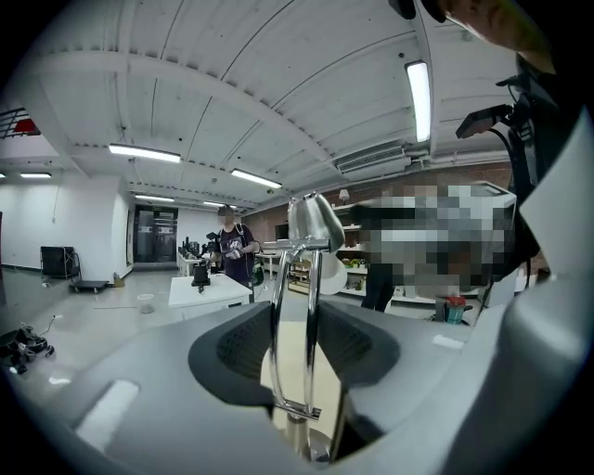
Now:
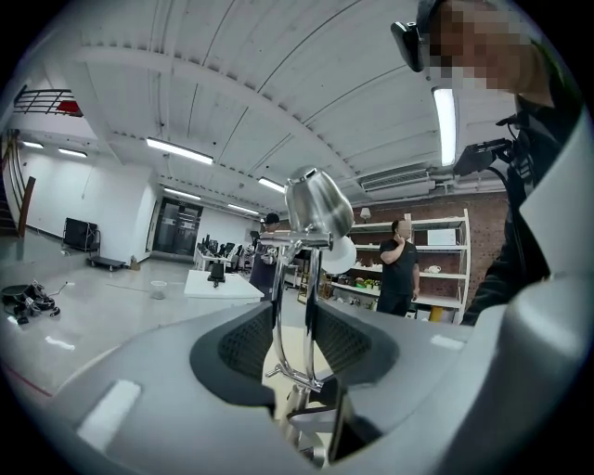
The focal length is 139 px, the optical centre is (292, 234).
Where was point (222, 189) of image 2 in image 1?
[195, 187]
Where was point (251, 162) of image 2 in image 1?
[221, 155]
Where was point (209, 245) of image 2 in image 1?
[189, 247]
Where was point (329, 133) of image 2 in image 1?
[300, 116]
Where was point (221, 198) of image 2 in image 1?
[195, 196]
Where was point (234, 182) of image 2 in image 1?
[206, 177]
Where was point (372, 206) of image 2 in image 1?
[350, 187]
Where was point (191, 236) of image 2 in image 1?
[171, 240]
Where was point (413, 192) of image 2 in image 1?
[390, 170]
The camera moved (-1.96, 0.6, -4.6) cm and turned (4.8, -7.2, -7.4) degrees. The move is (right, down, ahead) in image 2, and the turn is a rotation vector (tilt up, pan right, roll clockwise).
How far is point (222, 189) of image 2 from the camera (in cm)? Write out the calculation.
In image 1: (195, 187)
Lens distortion: too large to triangulate
Depth: about 441.1 cm
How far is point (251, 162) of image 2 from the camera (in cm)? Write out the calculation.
In image 1: (221, 155)
Lens distortion: too large to triangulate
Depth: about 282.9 cm
